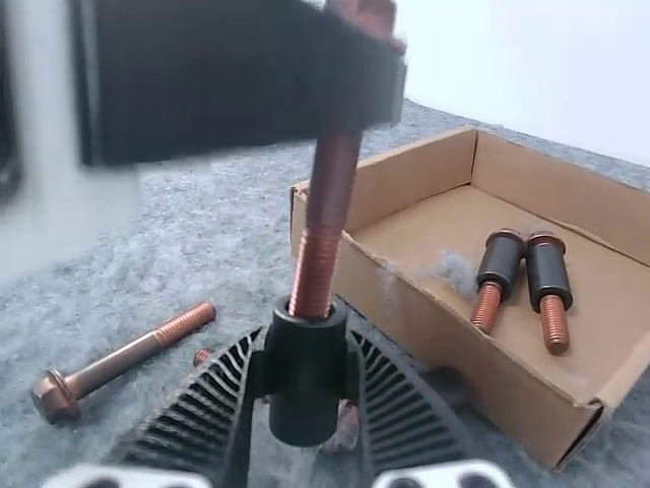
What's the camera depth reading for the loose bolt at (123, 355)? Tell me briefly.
17 centimeters, roughly.

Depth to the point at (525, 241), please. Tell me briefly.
About 24 centimeters from the camera.

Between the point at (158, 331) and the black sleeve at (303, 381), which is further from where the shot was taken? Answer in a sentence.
The point at (158, 331) is more distant.

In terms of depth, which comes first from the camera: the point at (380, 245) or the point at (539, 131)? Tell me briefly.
The point at (380, 245), I think.

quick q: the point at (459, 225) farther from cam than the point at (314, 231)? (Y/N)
Y

